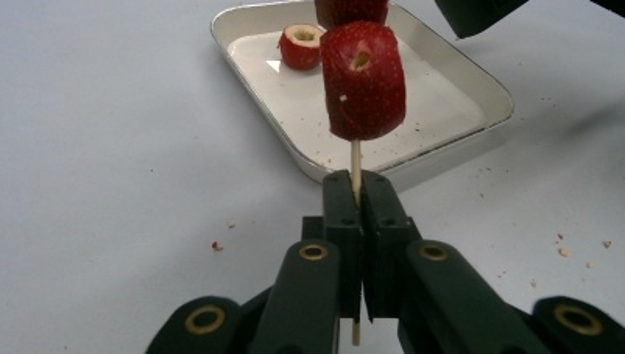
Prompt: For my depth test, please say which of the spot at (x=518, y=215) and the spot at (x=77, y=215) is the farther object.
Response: The spot at (x=518, y=215), it's more distant.

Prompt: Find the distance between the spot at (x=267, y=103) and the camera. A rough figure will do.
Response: About 19 centimetres from the camera.

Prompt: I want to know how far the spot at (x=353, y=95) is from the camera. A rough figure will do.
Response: It's 8 centimetres away.

